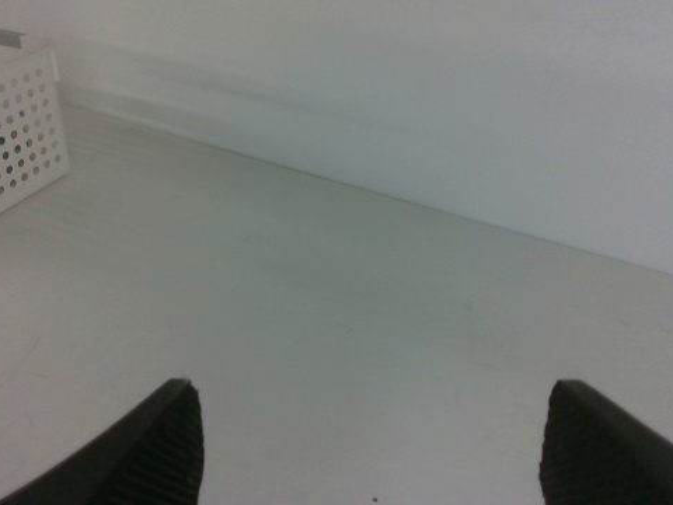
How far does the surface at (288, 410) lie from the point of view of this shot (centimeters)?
45.4 cm
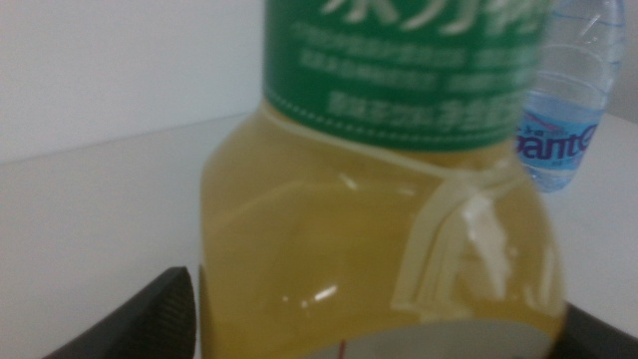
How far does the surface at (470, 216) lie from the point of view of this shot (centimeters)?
34.3 cm
